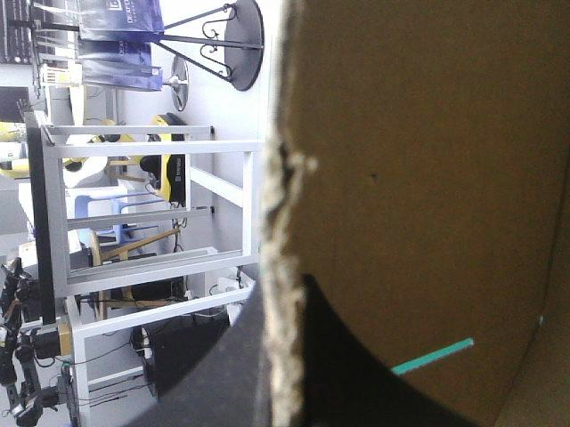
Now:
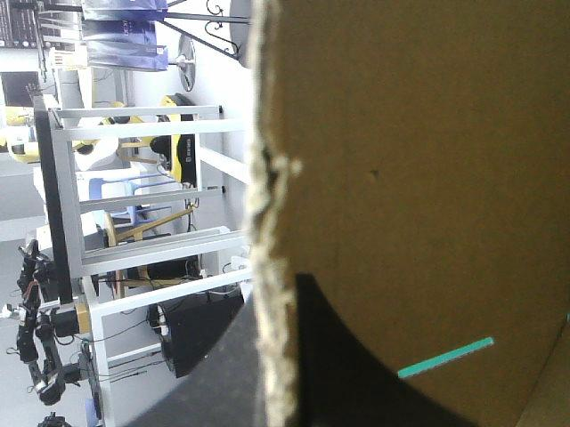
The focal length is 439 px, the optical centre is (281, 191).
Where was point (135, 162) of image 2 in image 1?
[123, 180]
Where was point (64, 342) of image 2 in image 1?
[44, 364]
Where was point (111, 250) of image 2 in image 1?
[96, 269]
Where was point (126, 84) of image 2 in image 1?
[118, 103]
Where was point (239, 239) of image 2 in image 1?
[226, 261]
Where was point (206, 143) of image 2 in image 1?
[196, 164]
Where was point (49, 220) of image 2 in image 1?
[35, 236]
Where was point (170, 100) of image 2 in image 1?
[161, 120]
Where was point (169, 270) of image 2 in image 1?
[154, 291]
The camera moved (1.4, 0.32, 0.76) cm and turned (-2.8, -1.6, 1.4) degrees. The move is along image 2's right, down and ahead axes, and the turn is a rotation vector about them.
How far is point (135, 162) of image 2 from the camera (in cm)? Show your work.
In image 1: (123, 180)
Lens distortion: small
Corrected for the turn = (123, 180) rotated by (2.8, 1.6, -1.4) degrees = (136, 162)
Disparity in x = 136 - 135 = 1 px, too small to triangulate
Depth ≈ 486.0 cm
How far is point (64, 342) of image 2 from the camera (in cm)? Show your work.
In image 1: (44, 364)
Lens distortion: small
Corrected for the turn = (44, 364) rotated by (2.8, 1.6, -1.4) degrees = (68, 343)
Disparity in x = 68 - 64 = 4 px, too small to triangulate
Depth ≈ 195.8 cm
